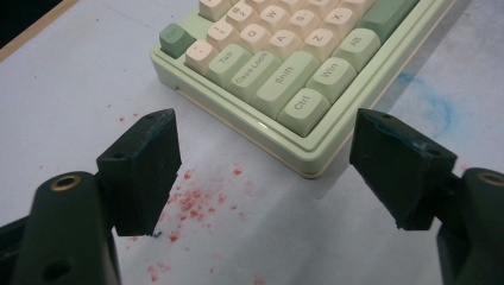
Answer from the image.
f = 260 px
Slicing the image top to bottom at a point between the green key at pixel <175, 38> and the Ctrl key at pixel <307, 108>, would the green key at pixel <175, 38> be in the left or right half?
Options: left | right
left

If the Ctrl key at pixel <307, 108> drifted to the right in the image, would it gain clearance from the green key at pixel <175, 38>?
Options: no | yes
yes

